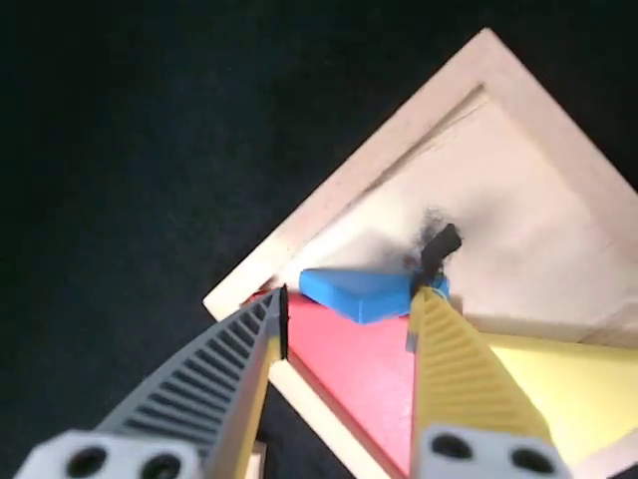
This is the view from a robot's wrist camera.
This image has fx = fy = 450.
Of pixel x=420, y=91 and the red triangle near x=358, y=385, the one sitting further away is the red triangle near x=358, y=385.
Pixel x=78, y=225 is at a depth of 162 mm.
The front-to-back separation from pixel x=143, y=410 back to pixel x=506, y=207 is 43 mm.
